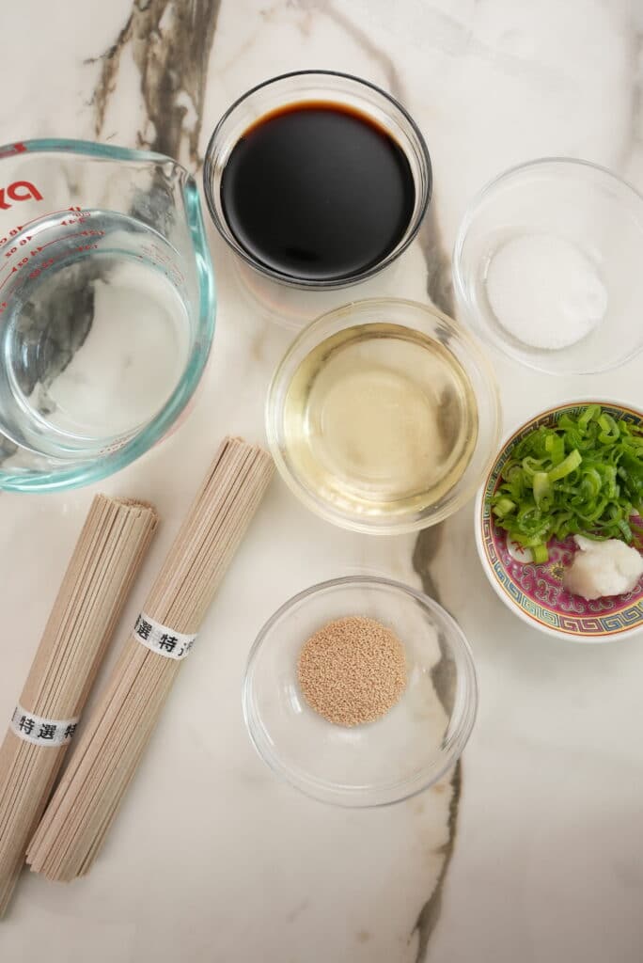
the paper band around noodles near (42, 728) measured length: 1.0 inches.
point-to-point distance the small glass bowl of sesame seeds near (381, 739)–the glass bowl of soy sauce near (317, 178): 8.7 inches.
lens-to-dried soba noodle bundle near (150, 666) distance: 15.8 inches.
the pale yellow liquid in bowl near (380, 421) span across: 3.0 inches.
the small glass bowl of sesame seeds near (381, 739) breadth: 3.7 inches.
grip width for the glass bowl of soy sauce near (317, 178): 3.4 inches.
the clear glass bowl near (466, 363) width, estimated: 3.6 inches.
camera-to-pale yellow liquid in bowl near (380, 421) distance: 16.1 inches.
